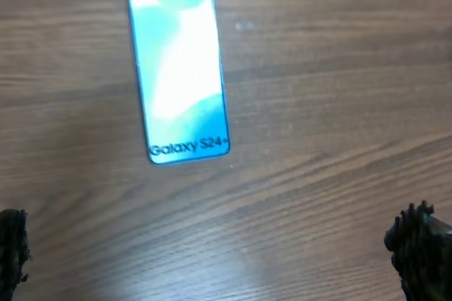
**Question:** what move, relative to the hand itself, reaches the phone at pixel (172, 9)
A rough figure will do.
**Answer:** 24 mm left, 7 mm up, 254 mm forward

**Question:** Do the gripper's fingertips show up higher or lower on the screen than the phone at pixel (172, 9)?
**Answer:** lower

